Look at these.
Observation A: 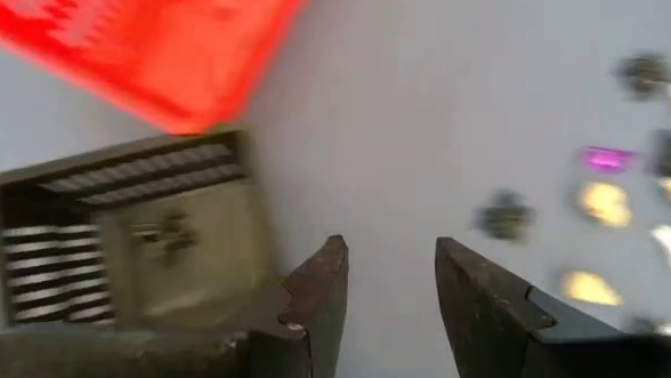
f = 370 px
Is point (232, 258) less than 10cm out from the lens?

no

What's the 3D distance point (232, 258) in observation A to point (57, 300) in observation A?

As the crow flies, point (232, 258) in observation A to point (57, 300) in observation A is 7.7cm.

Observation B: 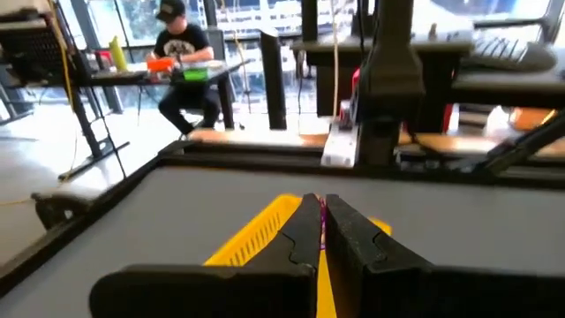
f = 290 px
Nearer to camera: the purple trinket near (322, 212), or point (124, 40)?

Between the purple trinket near (322, 212) and point (124, 40), the lens is nearest to the purple trinket near (322, 212).

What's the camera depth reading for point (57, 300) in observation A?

Point (57, 300) in observation A appears at a camera distance of 16.7cm.

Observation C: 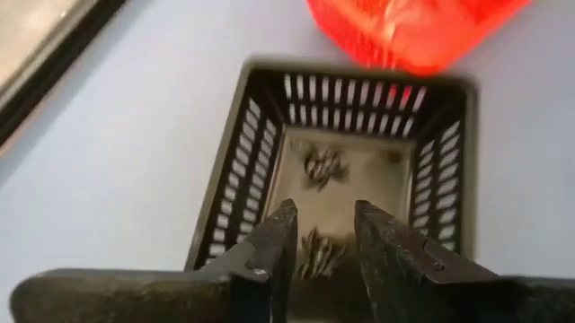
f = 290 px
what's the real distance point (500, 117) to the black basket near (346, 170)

distance from point (500, 117) to the black basket near (346, 170) is roughly 10.1cm

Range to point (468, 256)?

The image puts point (468, 256) at a depth of 11.0cm.

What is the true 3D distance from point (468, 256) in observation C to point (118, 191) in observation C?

As the crow flies, point (468, 256) in observation C to point (118, 191) in observation C is 21.2cm.

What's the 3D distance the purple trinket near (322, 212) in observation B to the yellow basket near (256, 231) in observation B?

A string stretched from the purple trinket near (322, 212) in observation B to the yellow basket near (256, 231) in observation B would measure 18.3cm.

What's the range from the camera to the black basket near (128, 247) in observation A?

In camera coordinates, the black basket near (128, 247) in observation A has a depth of 19.9cm.

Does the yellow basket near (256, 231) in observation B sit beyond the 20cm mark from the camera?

yes

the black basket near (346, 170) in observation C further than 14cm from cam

yes

